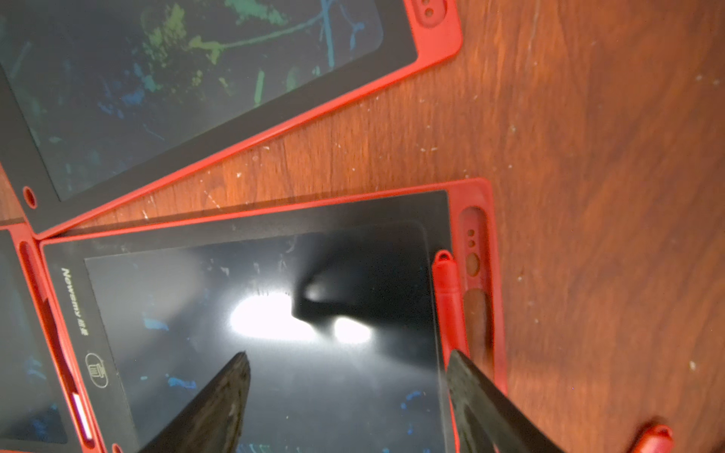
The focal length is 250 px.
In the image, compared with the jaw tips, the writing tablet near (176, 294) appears higher.
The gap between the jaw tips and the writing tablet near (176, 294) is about 92 mm.
